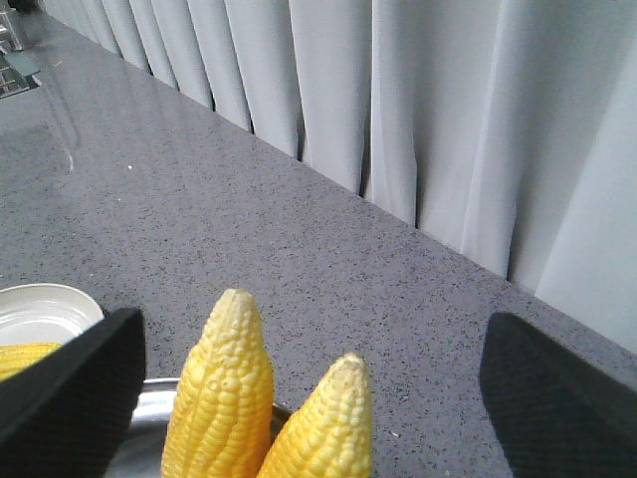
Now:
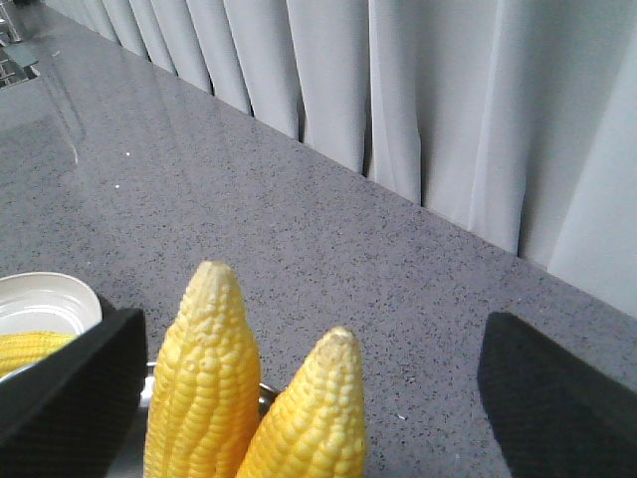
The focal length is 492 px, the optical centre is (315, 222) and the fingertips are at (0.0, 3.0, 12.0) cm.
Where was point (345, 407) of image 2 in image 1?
[356, 427]
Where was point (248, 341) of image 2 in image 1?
[265, 363]
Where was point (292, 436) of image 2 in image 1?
[307, 453]
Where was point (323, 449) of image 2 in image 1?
[335, 465]
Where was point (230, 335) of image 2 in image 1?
[250, 357]
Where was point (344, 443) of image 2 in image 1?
[354, 460]
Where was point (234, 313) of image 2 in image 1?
[254, 337]
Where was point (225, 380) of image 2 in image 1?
[244, 399]
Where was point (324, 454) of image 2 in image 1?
[336, 469]
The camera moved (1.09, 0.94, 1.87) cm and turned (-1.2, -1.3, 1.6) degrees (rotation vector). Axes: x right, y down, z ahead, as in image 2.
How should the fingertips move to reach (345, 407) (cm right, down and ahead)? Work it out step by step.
In image 1: (356, 427)
Lens distortion: small
Corrected for the turn = (356, 427) rotated by (1.2, 1.3, -1.6) degrees = (372, 414)
Shift in x = 372 - 345 = 27 px
Pixels from centre = 372 - 315 = 57 px
Depth = (focal length * move right - pixels from centre * move ahead) / shift = (492 * 1.09 - 57 * 1.87) / 27 = (536.28 - 106.59) / 27 = 429.69 / 27 = 15.9 cm
Right of the camera = (x - centre x) * depth / focal length = (345 - 315) * 15.9 / 492 = 1.0 cm
Down from the camera = (y - centre y) * depth / focal length = (407 - 222) * 15.9 / 492 = 6.0 cm
From the fingertips = (right, down, depth) - fingertips = (1.0, 6.0, 15.9) - (0.0, 3.0, 12.0) = (1.0, 3.0, 3.9) cm
Between the fingers? no
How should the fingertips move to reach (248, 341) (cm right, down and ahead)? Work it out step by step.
In image 1: (265, 363)
Lens distortion: small
Corrected for the turn = (265, 363) rotated by (1.2, 1.3, -1.6) degrees = (280, 353)
Shift in x = 280 - 248 = 32 px
Pixels from centre = 280 - 315 = -35 px
Depth = (focal length * move right - pixels from centre * move ahead) / shift = (492 * 1.09 - (-35) * 1.87) / 32 = (536.28 - (-65.45)) / 32 = 601.73 / 32 = 18.8 cm
Right of the camera = (x - centre x) * depth / focal length = (248 - 315) * 18.8 / 492 = -2.6 cm
Down from the camera = (y - centre y) * depth / focal length = (341 - 222) * 18.8 / 492 = 4.5 cm
From the fingertips = (right, down, depth) - fingertips = (-2.6, 4.5, 18.8) - (0.0, 3.0, 12.0) = (-2.6, 1.5, 6.8) cm
Between the fingers? no
